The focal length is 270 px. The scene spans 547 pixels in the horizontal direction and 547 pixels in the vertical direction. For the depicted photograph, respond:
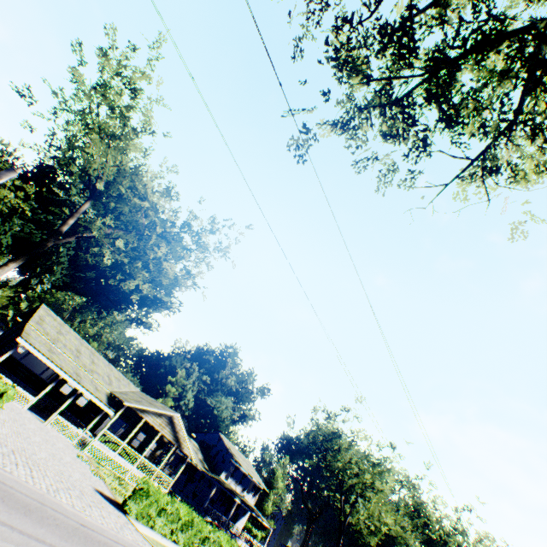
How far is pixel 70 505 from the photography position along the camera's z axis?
475 inches

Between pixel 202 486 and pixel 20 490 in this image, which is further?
pixel 202 486

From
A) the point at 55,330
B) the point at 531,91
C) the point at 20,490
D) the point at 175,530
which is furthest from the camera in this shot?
the point at 55,330

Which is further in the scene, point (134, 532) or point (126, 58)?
point (126, 58)

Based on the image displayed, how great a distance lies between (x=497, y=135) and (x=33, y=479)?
2177 cm

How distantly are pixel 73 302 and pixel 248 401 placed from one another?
57.4 m

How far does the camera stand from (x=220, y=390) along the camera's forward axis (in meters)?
63.3

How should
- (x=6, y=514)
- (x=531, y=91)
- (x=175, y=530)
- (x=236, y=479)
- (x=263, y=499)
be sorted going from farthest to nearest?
(x=263, y=499) → (x=236, y=479) → (x=175, y=530) → (x=6, y=514) → (x=531, y=91)

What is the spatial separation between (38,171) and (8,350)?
3494 centimetres

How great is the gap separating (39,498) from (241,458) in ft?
142

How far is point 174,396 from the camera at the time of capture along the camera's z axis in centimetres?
5353

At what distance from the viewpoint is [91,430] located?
26938 millimetres

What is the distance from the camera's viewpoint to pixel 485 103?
23.4 feet

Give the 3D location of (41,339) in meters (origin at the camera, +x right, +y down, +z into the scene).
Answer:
(-20.40, 5.82, 24.05)

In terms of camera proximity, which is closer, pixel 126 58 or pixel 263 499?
pixel 126 58

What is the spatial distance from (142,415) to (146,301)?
36100 mm

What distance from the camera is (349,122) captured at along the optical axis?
1063 cm

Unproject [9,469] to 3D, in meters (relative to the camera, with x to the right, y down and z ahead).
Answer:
(-10.59, 7.88, 10.98)

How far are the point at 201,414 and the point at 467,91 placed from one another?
69.9m

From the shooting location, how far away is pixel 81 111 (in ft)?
66.1

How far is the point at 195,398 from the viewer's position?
60312 mm

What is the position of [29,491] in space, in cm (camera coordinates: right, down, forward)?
(-948, 845, 1062)

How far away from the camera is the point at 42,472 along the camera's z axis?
1302 cm
